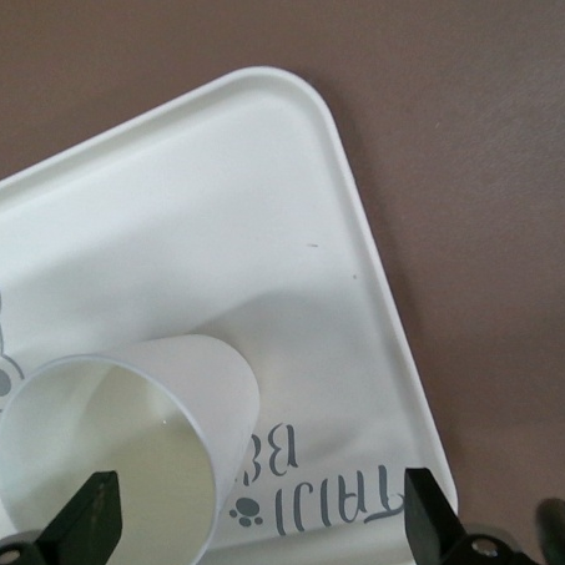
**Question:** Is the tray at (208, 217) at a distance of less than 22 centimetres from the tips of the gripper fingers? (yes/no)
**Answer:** Yes.

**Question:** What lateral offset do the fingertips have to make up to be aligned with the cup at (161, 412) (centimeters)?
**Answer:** 5.1 centimetres left.

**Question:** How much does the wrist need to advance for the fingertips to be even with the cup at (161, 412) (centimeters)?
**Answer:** 6.4 centimetres.

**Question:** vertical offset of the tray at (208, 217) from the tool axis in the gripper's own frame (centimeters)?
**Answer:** 9.0 centimetres up.

